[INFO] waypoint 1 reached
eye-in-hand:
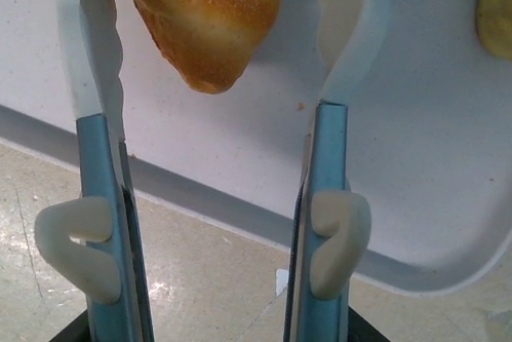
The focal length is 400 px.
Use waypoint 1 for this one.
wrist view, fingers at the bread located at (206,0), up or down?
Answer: Move the hand up.
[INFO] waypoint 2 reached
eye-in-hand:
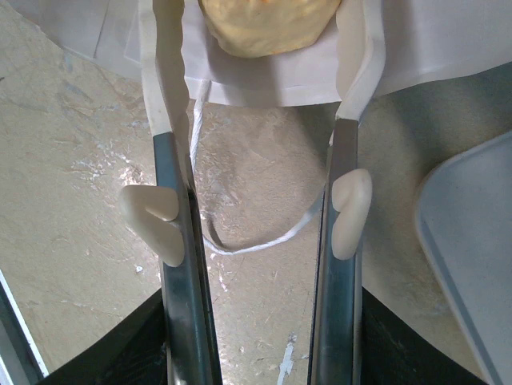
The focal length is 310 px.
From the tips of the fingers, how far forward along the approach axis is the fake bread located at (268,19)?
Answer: Still 2.4 inches.
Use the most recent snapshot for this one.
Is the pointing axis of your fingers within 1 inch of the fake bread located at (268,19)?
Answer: No.
